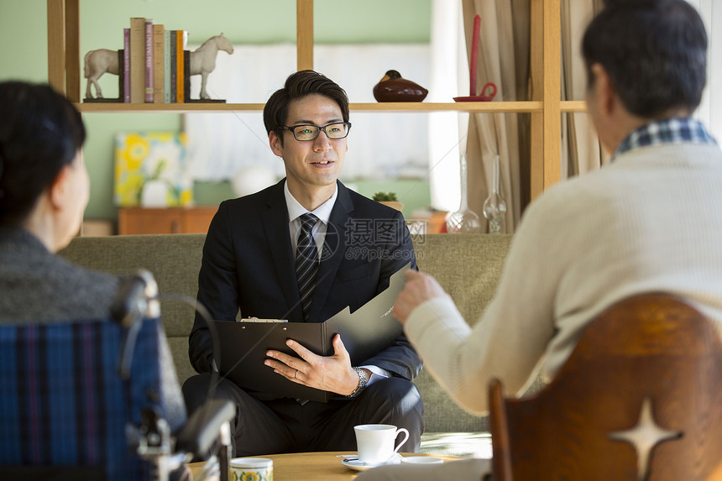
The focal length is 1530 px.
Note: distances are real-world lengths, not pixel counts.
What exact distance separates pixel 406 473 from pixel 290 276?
6.75ft

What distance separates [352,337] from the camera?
386 cm

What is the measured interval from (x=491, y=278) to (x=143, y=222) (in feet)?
21.8

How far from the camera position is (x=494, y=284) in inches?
204

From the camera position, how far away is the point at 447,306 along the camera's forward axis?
229 centimetres

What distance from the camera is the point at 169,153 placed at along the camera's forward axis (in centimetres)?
1180

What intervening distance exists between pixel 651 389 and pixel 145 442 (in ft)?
1.89

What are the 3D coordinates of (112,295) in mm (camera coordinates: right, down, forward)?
(-299, 67, 1833)

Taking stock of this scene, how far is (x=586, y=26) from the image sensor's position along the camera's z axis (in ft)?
6.83

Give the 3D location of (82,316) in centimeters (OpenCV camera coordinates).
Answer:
(-33, 9, 180)

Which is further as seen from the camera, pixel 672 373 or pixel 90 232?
pixel 90 232

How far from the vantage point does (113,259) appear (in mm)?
5105

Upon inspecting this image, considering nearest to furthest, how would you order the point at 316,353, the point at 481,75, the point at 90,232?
1. the point at 316,353
2. the point at 481,75
3. the point at 90,232

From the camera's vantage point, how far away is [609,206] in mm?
1825

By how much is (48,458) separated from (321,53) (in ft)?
33.2

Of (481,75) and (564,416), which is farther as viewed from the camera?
(481,75)

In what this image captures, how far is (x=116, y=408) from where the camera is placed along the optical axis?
5.83 feet

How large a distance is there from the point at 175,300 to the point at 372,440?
6.94 feet

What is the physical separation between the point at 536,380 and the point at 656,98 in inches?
127

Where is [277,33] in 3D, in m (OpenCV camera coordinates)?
(-0.65, -1.62, 11.91)

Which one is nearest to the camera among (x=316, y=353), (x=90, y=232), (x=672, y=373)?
(x=672, y=373)

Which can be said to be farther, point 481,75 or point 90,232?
point 90,232

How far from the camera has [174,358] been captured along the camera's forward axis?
16.6 feet
